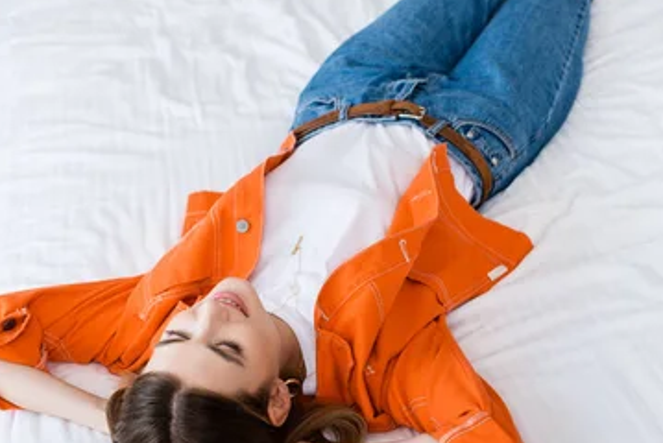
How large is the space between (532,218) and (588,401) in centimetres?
35

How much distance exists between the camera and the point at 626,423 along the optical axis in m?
1.38

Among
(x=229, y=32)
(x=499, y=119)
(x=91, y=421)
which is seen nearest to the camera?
(x=91, y=421)

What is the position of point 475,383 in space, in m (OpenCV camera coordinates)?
(0.17, 0.19, 1.39)

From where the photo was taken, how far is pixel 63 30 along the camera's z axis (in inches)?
87.1

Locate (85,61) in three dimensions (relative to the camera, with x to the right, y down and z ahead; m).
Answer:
(-0.44, -0.29, 2.13)

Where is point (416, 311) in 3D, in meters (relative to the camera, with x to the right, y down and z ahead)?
(0.11, 0.12, 1.56)

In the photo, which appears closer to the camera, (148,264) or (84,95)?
(148,264)

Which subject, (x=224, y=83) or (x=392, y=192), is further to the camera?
(x=224, y=83)

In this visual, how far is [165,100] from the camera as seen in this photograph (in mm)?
2019

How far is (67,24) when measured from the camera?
223 cm

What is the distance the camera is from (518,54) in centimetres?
188

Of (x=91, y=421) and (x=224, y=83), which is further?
(x=224, y=83)

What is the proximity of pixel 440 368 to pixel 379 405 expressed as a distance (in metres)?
0.10

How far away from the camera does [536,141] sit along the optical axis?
1.80m

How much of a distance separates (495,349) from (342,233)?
11.1 inches

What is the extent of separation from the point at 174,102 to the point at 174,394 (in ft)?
2.47

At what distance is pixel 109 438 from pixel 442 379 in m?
0.42

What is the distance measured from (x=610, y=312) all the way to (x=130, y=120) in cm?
89

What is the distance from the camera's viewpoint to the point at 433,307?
1561 millimetres

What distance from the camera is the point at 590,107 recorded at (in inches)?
73.9

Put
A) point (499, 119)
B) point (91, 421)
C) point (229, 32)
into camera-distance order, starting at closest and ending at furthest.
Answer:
point (91, 421) → point (499, 119) → point (229, 32)

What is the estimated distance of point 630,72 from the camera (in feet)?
6.26
